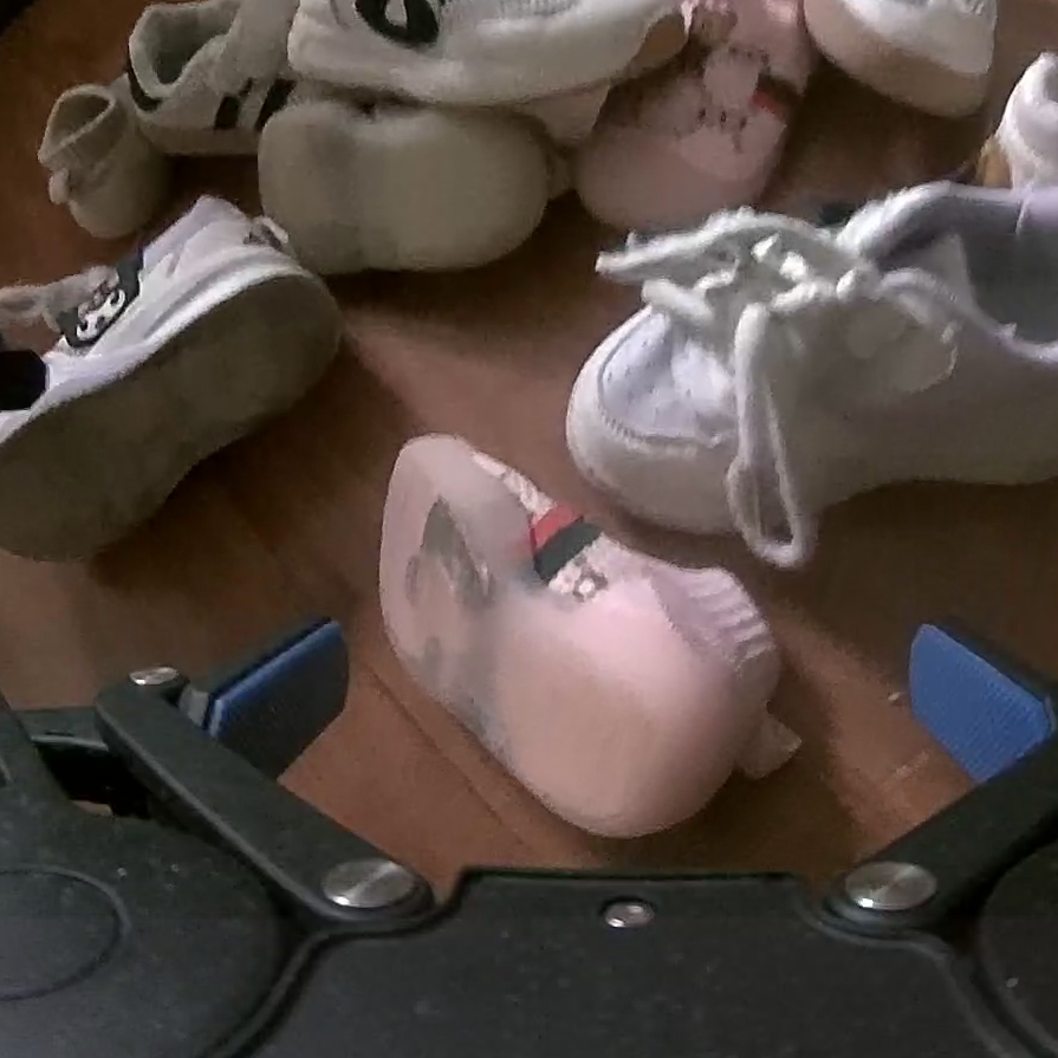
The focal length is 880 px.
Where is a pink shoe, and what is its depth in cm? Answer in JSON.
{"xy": [616, 675], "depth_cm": 19.7}
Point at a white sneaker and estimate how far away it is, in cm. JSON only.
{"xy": [958, 335], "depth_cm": 19.3}
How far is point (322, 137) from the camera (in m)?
0.291
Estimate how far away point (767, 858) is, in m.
0.229
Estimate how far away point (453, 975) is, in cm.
4.8
